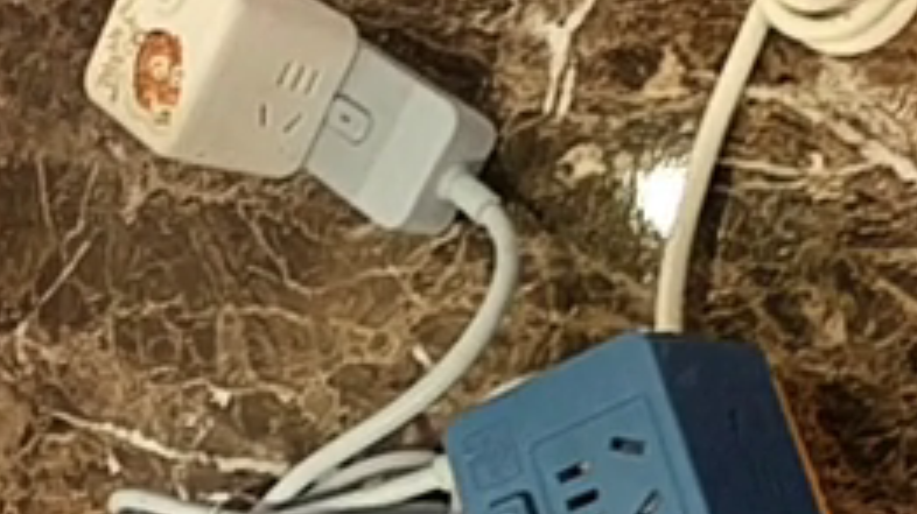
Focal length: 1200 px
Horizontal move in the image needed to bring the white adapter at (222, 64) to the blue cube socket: right.
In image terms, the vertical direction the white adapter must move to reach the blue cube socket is down.
